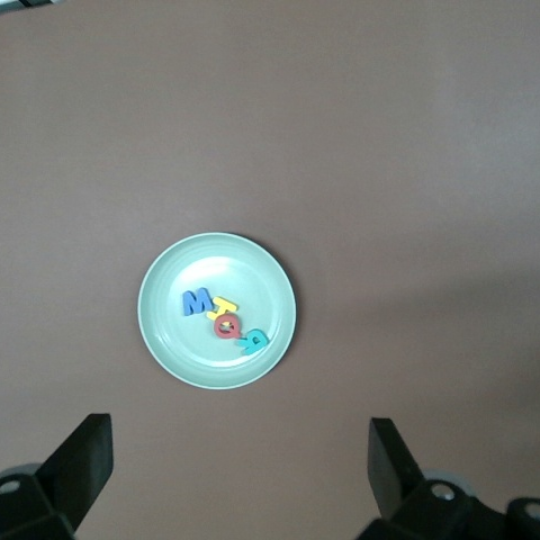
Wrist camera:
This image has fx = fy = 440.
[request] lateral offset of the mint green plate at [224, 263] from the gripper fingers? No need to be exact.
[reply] Estimate: 0.05 m left.
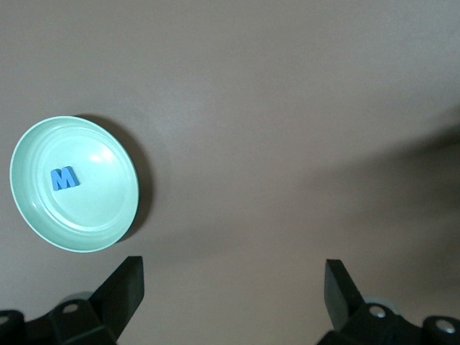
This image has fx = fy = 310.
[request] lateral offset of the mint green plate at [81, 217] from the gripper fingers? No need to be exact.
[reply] Estimate: 0.25 m left.
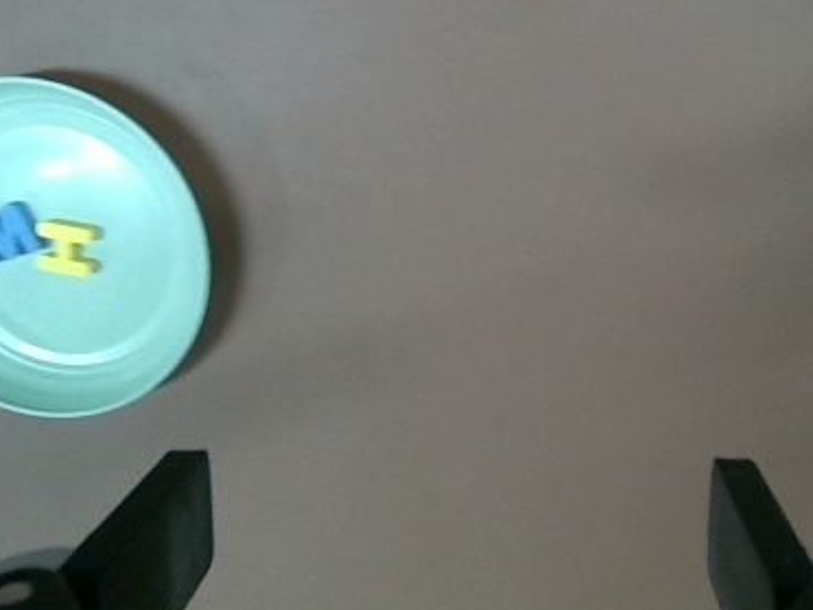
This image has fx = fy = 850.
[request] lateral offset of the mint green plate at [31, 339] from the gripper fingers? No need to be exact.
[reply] Estimate: 0.28 m left.
